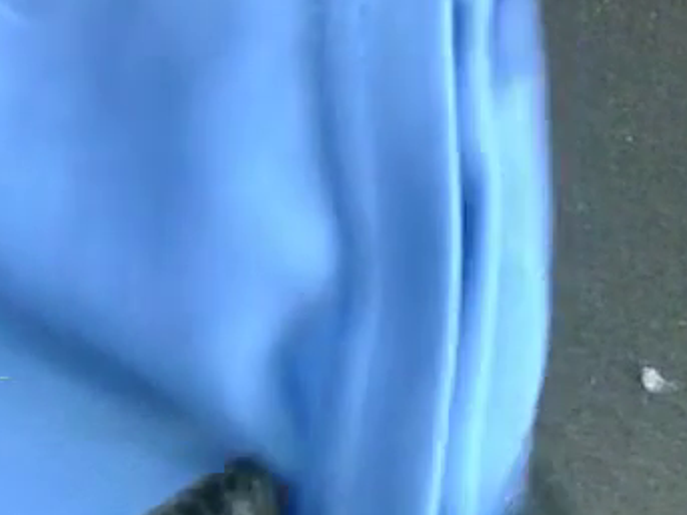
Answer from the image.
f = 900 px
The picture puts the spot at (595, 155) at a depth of 25.8cm.
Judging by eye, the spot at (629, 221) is 25.8cm from the camera.
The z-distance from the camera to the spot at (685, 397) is 25.4cm.
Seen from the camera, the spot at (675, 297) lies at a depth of 25.9cm.
